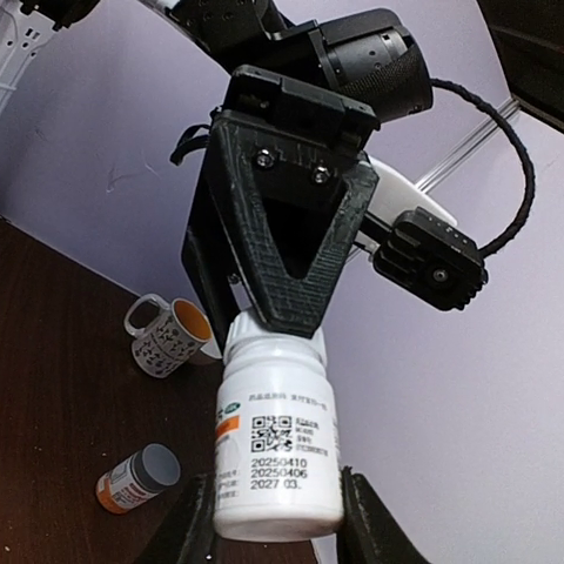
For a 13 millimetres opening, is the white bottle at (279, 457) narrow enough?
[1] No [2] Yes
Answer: 1
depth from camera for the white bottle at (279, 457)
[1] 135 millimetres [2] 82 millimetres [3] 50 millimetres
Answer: 2
